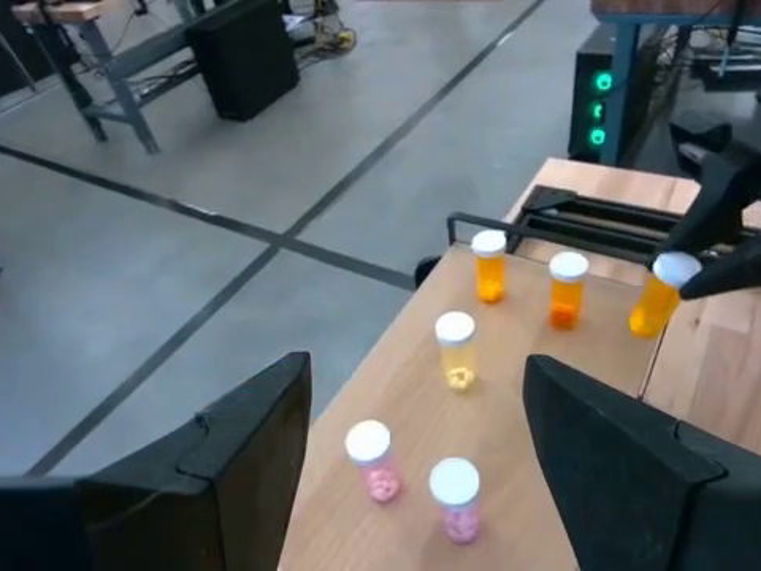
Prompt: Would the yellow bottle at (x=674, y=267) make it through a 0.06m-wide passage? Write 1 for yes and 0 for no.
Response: 1

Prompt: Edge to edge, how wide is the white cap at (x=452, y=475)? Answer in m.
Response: That'd be about 0.026m.

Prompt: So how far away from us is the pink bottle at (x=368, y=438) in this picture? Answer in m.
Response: It's roughly 0.302m from the lens.

